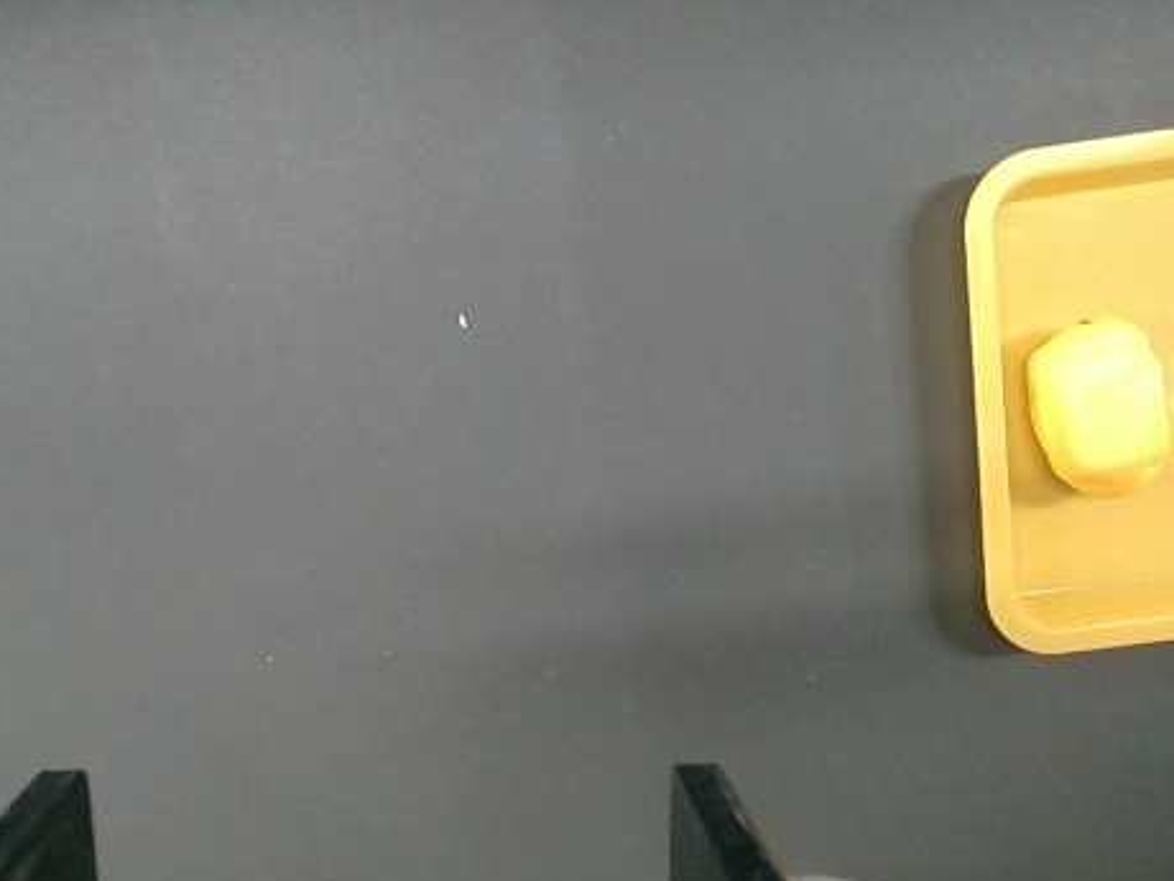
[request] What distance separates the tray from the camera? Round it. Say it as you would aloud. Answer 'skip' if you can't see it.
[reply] Fifty-one centimetres.
